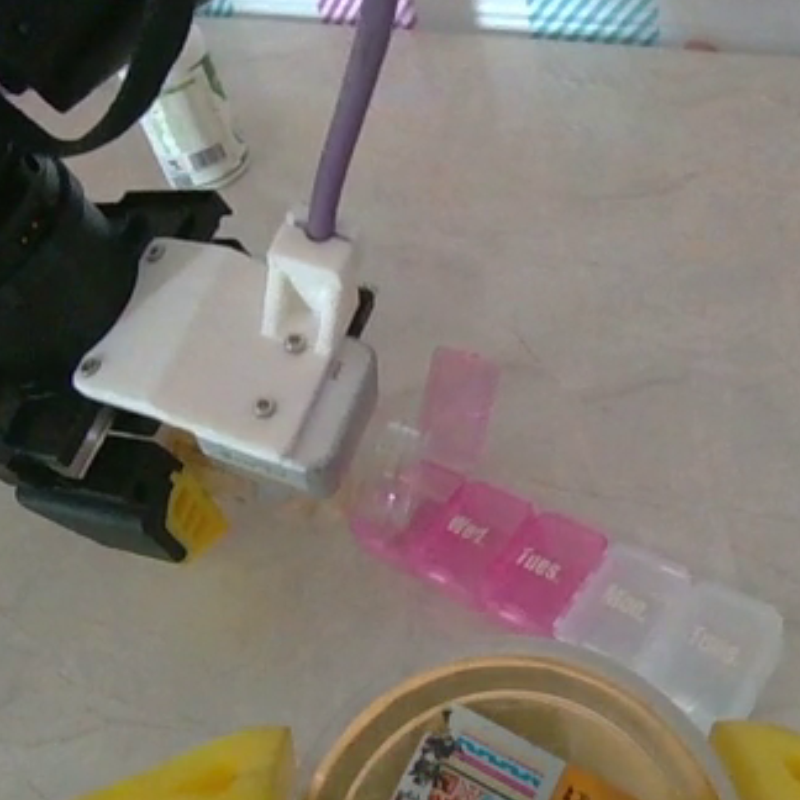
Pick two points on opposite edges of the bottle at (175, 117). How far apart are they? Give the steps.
Actual size ~ 4.7 cm
Opposite edges: (144, 130), (225, 98)
Size in pixels = sqrt((225 - 144)**2 + (130 - 98)**2) = 87 px
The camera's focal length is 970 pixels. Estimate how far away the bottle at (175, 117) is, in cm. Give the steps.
Depth = focal length * actual size / size in pixels = 970 * 4.7 / 87 = 52.4 cm
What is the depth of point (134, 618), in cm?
35.6
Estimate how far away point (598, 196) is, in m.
0.476
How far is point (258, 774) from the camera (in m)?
0.078
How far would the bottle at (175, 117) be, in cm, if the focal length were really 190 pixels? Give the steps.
Depth = focal length * actual size / size in pixels = 190 * 4.7 / 87 = 10.3 cm
